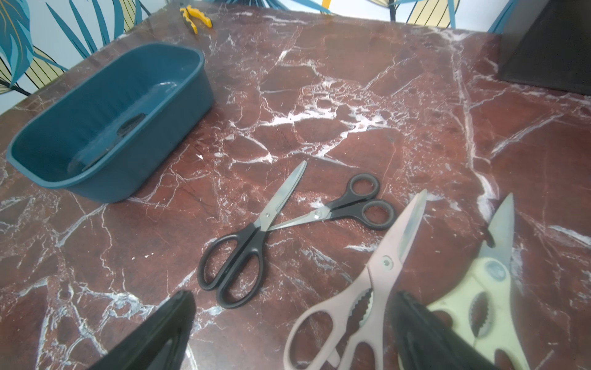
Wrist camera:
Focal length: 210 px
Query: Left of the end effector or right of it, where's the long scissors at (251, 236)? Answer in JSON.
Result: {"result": "left"}
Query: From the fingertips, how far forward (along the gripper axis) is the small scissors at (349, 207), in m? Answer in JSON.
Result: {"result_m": 0.126}
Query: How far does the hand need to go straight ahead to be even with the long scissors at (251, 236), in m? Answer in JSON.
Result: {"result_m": 0.110}
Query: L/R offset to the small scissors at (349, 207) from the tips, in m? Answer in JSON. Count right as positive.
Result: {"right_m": 0.062}
